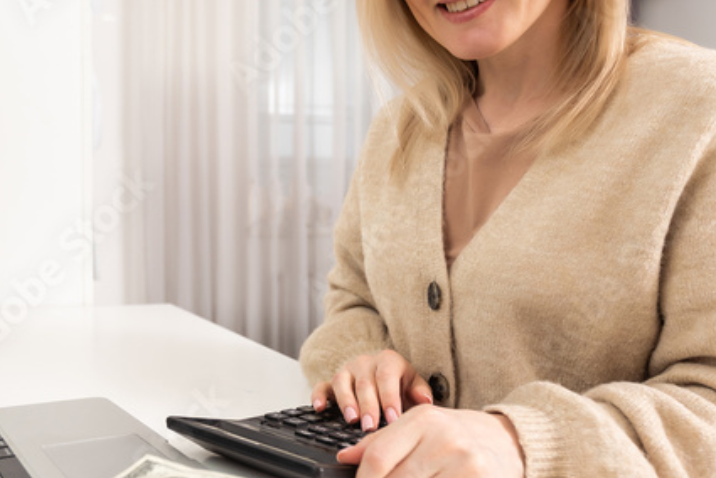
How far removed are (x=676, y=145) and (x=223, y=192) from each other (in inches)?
99.2

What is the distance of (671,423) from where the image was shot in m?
0.65

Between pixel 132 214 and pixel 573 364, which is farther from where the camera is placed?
pixel 132 214

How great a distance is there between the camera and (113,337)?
114 cm

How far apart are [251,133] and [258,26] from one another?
0.45 metres

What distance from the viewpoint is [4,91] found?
4.53 ft

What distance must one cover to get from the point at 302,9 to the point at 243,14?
0.93 ft

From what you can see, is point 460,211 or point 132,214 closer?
point 460,211

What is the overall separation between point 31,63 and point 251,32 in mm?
1920

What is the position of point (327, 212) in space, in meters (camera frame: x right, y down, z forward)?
(-0.15, -0.11, 3.43)

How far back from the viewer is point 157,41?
9.98 feet

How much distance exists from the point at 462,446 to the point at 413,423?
3 cm

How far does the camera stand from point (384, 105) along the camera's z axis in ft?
4.19

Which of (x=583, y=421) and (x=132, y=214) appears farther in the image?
(x=132, y=214)

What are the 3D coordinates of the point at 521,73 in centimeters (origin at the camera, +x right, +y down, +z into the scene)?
(20, -21, 108)

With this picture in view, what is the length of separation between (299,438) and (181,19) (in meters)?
2.80

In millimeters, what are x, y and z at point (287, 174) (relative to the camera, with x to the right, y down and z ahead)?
(-318, -275, 3376)

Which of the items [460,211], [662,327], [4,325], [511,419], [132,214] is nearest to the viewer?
[511,419]

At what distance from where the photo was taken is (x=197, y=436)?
1.90 ft

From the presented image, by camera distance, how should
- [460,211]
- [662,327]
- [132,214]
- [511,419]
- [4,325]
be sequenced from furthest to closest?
[132,214] > [4,325] > [460,211] > [662,327] > [511,419]

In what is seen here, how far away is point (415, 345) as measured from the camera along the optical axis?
94cm

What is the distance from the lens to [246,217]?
326cm

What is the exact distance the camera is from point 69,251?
1.45 meters
